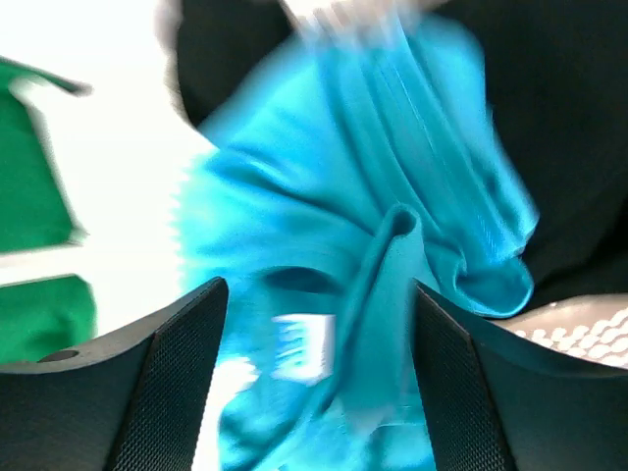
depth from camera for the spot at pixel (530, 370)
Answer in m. roughly 0.063 metres
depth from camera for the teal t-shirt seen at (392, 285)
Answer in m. roughly 0.162 metres
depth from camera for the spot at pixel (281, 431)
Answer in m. roughly 0.175 metres
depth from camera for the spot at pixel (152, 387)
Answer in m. roughly 0.086 metres
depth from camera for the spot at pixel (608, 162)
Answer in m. roughly 0.182 metres
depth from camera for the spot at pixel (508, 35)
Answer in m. roughly 0.171 metres
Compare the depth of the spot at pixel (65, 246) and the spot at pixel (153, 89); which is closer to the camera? the spot at pixel (153, 89)
